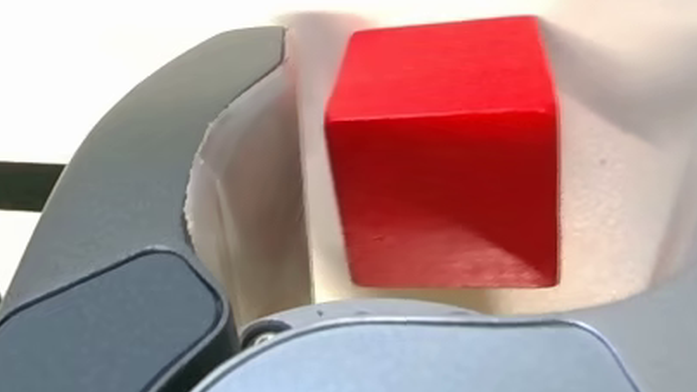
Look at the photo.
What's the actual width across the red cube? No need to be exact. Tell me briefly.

Best guess: 4 centimeters.

